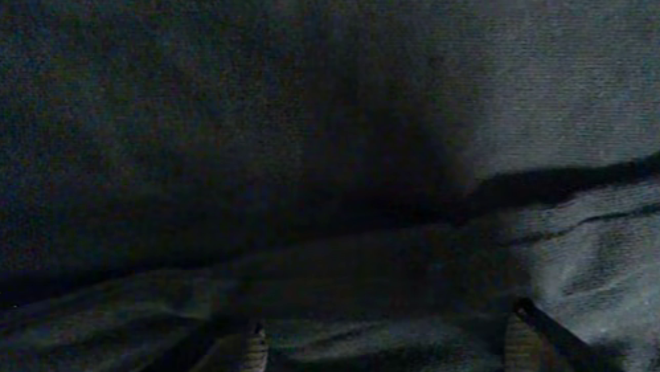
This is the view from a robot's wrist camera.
In this camera frame, the fingers aim at the cloth at <364, 131> once they move up.
